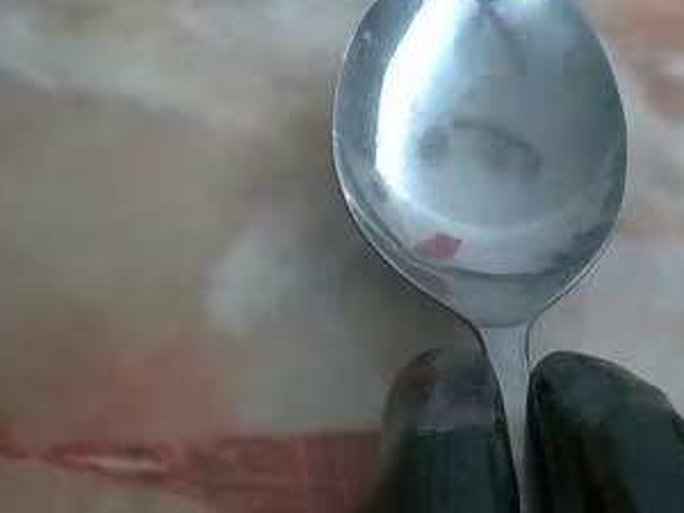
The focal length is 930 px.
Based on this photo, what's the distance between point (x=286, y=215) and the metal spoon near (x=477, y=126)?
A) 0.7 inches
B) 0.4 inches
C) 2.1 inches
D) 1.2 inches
D)
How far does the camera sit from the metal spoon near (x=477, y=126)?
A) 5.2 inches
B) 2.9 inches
A)
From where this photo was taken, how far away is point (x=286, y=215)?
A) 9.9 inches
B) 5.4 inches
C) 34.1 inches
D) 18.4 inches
B)
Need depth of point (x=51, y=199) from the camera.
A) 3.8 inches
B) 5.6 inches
B)
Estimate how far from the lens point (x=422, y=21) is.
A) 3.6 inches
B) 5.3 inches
B)
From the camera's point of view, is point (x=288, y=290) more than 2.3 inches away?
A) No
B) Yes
B)
